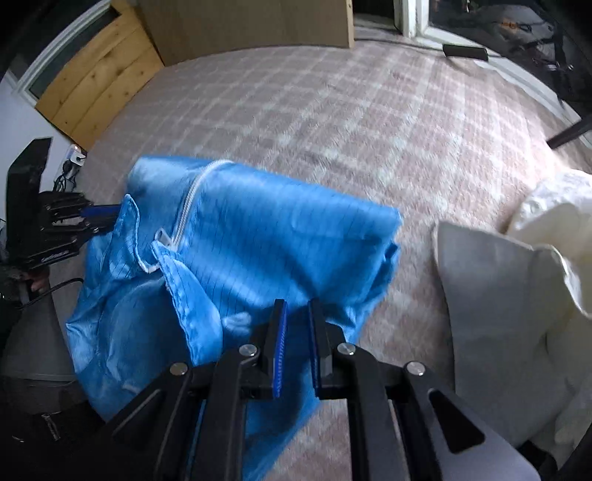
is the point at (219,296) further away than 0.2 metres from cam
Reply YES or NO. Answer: NO
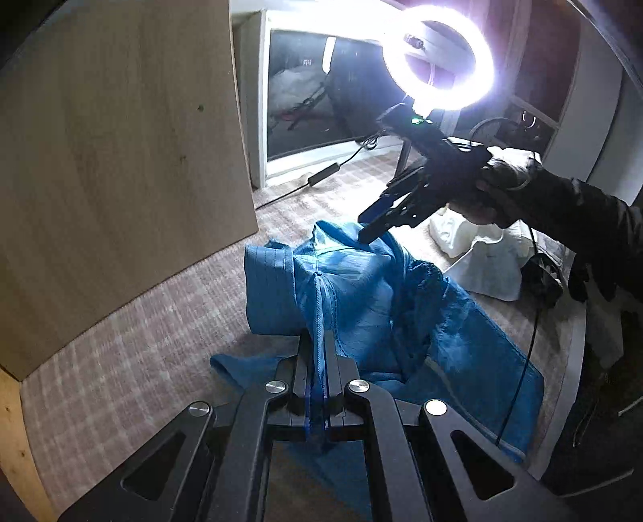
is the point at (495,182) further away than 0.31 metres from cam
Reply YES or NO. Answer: NO
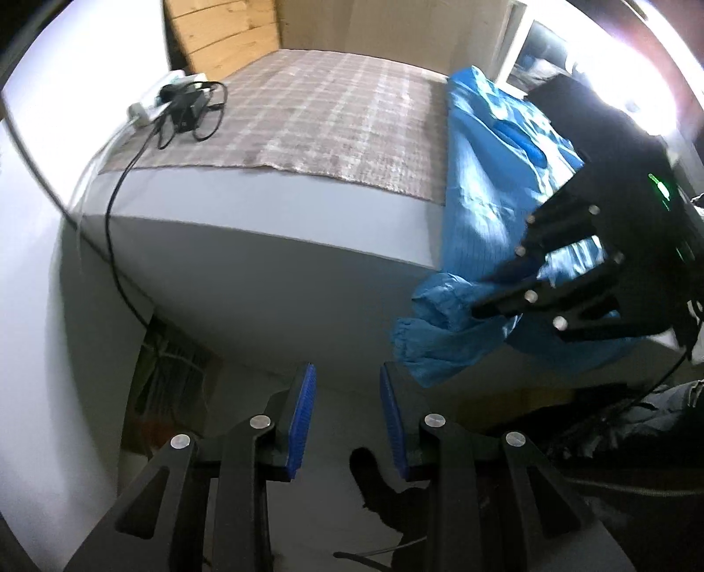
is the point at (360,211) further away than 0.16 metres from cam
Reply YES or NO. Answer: YES
